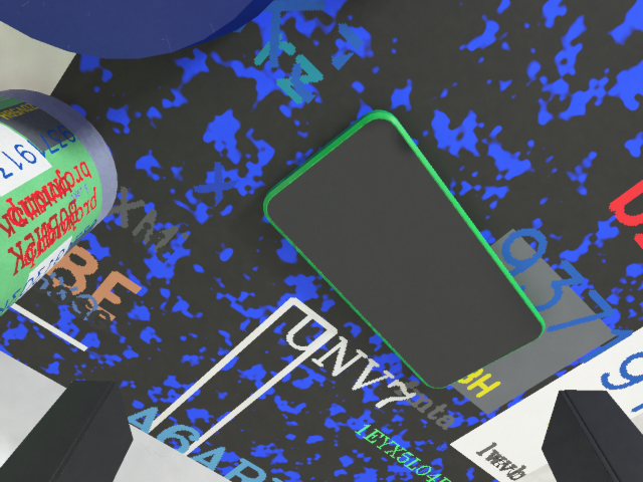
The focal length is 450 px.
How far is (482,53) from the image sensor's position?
0.557ft

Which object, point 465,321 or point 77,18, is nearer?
point 77,18

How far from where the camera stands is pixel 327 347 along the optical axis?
239 mm

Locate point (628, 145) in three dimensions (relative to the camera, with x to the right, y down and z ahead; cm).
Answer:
(12.7, -4.0, 18.5)

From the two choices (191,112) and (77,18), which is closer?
(77,18)

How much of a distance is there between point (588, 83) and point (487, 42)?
0.044m

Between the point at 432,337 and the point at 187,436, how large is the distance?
162 mm

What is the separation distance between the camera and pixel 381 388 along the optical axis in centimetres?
25.2

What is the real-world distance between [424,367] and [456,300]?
1.71 inches

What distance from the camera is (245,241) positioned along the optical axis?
21.0 cm

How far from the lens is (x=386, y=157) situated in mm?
181

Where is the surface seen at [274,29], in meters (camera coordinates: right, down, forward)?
(-0.017, -0.079, 0.167)

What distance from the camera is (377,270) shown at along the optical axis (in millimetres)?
206

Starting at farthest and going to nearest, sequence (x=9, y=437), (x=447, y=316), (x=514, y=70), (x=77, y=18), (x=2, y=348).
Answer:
(x=9, y=437)
(x=2, y=348)
(x=447, y=316)
(x=514, y=70)
(x=77, y=18)

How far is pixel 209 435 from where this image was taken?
273 mm

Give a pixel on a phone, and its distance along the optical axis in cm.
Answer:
[403, 252], 20.1 cm

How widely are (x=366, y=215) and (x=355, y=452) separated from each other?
6.50 inches

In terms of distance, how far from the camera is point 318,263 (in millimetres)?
205
